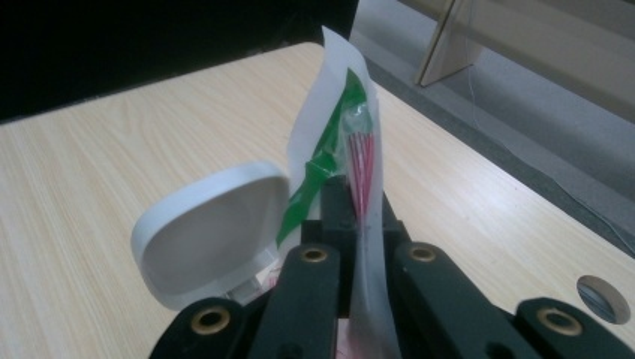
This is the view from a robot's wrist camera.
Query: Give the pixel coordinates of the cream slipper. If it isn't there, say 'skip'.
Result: skip
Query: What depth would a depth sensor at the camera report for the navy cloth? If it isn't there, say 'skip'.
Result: skip
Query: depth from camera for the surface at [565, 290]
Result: roughly 12.8 in
